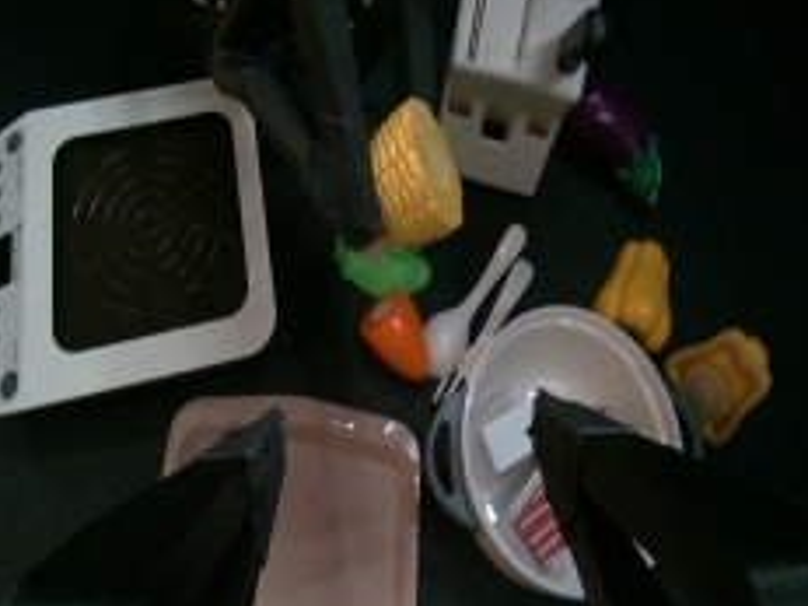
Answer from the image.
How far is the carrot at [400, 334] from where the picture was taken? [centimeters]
roughly 32.5 cm
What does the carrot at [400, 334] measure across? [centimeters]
roughly 3.1 cm
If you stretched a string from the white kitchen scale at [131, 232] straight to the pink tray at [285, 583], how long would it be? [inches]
roughly 7.1 in
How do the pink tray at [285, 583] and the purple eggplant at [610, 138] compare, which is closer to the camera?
the pink tray
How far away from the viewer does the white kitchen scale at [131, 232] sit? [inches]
roughly 12.9 in
